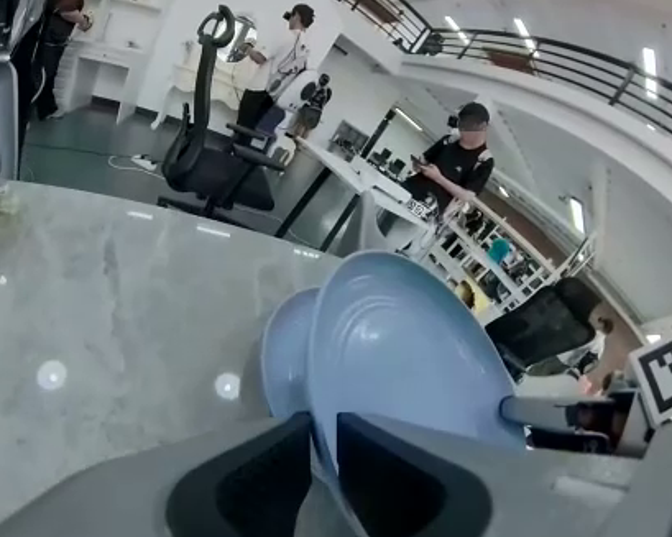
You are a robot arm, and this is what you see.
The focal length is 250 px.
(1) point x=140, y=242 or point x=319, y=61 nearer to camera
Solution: The closer one is point x=140, y=242.
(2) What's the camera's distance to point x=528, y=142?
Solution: Roughly 3.38 m.
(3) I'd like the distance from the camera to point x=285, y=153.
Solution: Maybe 3.10 m.
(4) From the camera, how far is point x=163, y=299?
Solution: That's 0.21 m.
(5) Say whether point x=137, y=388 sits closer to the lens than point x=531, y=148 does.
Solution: yes
